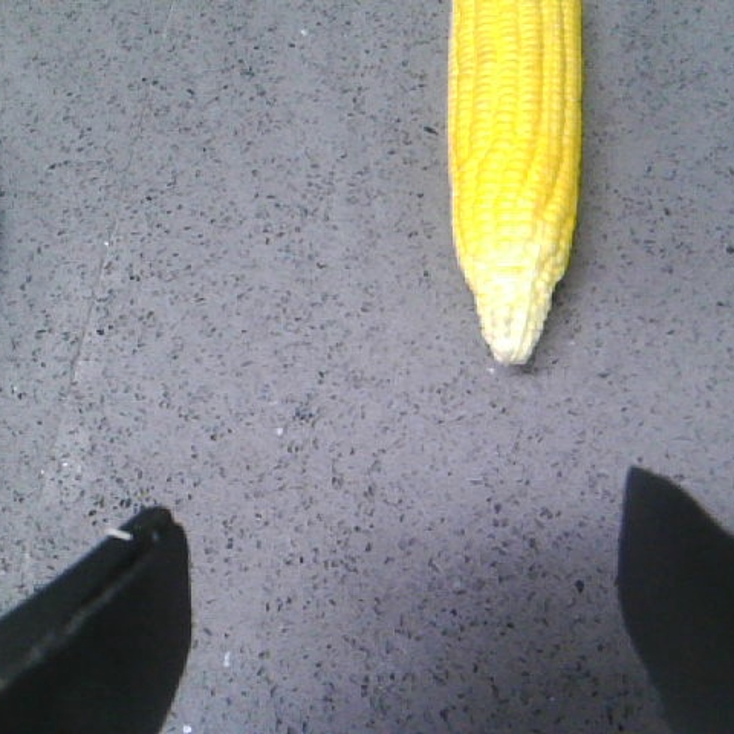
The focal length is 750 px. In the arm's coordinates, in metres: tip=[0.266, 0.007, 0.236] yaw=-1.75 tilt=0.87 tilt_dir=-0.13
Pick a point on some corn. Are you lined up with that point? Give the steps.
Corn: at (516, 49)
Where the gripper would land if lowered vertically: (436, 660)
Gap right in the picture ≈ 0.037 m
Gap up in the picture ≈ 0.198 m
Picture right, in the arm's axes = (cos(yaw), sin(yaw)) = (cos(-1.75), sin(-1.75)) = (-0.178, -0.984)
Picture up, in the arm's axes = (-sin(yaw), cos(yaw)) = (0.984, -0.178)
Move = gap right * picture right + gap up * picture up = 0.037 * (-0.178, -0.984) + 0.198 * (0.984, -0.178) = (0.188, -0.072) m
Goal = tip + move = (0.266, 0.007) + (0.188, -0.072) = (0.454, -0.065) m
Distance to move = sqrt(0.188^2 + (-0.072)^2) = 0.201 m
Lined up (within 0.02 m)? 0.201 >= 0.02, so no
